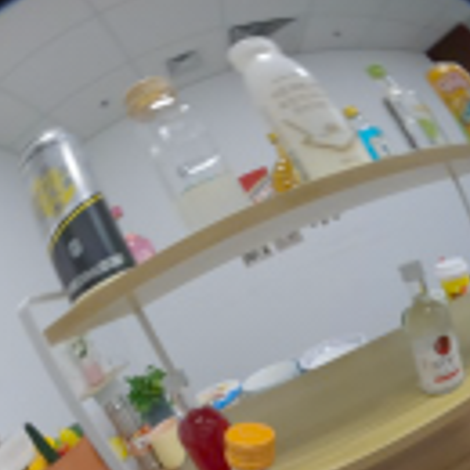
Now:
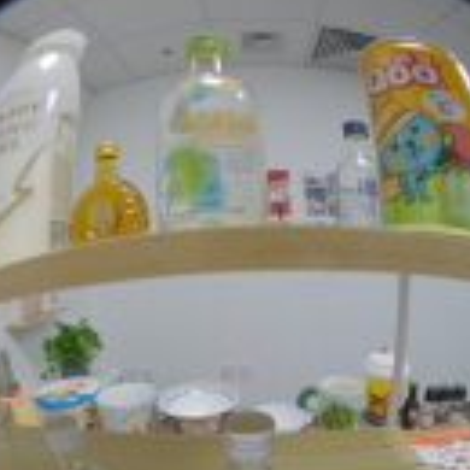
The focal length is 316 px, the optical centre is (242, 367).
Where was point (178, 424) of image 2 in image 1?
[330, 374]
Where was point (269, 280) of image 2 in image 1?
[293, 268]
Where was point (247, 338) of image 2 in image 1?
[296, 327]
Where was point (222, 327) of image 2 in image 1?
[270, 327]
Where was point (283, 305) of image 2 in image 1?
[315, 284]
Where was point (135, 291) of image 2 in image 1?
[177, 327]
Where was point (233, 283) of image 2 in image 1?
[263, 284]
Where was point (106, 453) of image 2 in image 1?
[345, 367]
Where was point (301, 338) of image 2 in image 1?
[342, 306]
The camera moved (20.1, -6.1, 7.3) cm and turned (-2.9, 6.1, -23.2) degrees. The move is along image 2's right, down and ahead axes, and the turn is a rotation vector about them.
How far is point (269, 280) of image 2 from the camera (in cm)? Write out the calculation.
Match in image 1: (293, 268)
Lens distortion: too large to triangulate
Depth ≈ 185.0 cm
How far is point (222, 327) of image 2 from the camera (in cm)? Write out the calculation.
Match in image 1: (270, 327)
Lens distortion: small
Without the rotation = (270, 327) rotated by (2.9, -6.1, 23.2) degrees = (254, 319)
Shift in x = 254 - 222 = 32 px
Pixels from centre = 254 - 242 = 12 px
Depth = (focal length · move right - pixels from centre · move ahead) / shift = (316 · 20.1 - 12 · 7.3) / 32 = (6351.6 - 87.6) / 32 = 6264 / 32 = 195.8 cm
